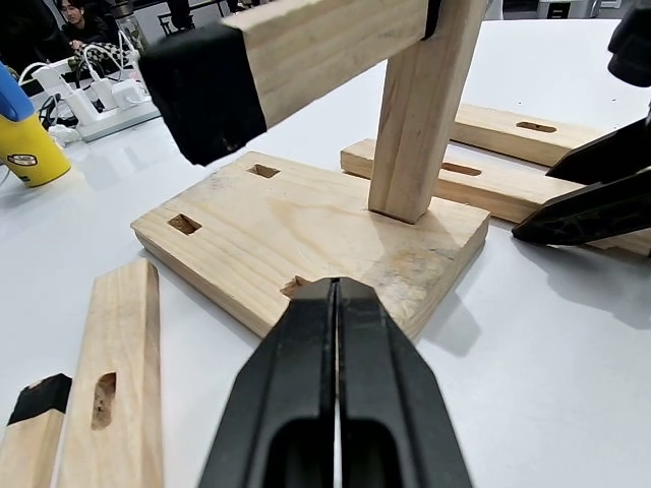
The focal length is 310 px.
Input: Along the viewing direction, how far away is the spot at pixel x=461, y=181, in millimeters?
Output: 218 mm
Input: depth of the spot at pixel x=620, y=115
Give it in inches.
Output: 10.6 in
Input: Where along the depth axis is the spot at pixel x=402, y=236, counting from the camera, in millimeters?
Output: 180 mm
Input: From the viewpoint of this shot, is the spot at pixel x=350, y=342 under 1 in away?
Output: no
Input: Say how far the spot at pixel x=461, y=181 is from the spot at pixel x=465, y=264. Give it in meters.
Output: 0.070 m
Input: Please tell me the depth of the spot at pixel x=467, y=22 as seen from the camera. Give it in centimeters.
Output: 11.6 cm
